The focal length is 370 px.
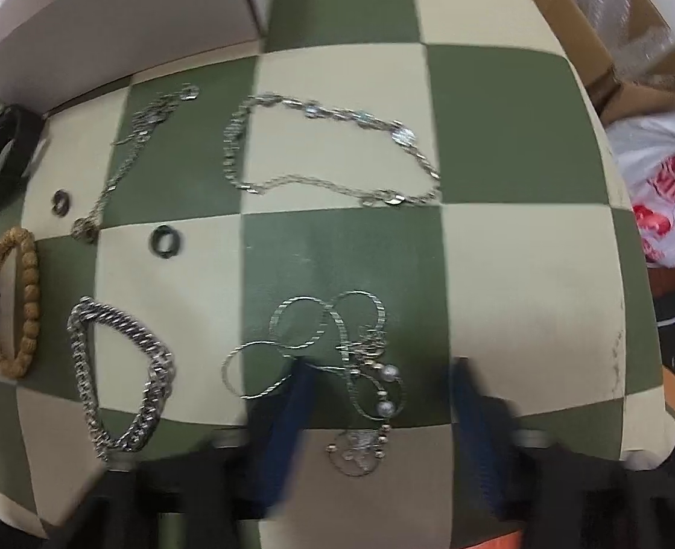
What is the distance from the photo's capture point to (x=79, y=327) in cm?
14.4

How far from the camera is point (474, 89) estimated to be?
5.42 inches

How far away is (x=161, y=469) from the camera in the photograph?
0.231 ft

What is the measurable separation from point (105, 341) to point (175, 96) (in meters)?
0.118

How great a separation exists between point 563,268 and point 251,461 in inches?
4.92

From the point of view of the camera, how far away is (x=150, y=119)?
154 mm

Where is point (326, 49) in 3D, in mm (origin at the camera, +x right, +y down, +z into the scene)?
(-8, -103, 148)

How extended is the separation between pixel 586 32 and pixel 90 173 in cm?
65.7

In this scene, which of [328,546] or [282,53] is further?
[282,53]

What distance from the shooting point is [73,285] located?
0.484 ft

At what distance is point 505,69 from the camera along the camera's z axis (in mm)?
138

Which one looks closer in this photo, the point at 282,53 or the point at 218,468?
the point at 218,468

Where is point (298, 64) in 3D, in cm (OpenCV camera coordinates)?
(-2.0, -9.4, 14.8)

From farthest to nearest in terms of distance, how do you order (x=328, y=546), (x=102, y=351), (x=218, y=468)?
(x=102, y=351) → (x=328, y=546) → (x=218, y=468)

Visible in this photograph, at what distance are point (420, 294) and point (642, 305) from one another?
98mm

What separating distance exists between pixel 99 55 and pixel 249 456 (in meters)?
0.193

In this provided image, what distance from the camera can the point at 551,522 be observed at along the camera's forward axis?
47 mm

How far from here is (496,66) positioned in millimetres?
138

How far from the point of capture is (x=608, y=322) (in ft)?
0.388

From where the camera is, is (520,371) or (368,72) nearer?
(520,371)

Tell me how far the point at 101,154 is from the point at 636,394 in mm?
272

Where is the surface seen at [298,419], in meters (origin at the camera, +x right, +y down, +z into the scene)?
(-0.012, 0.041, 0.100)

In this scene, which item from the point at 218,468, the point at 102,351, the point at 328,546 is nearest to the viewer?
the point at 218,468
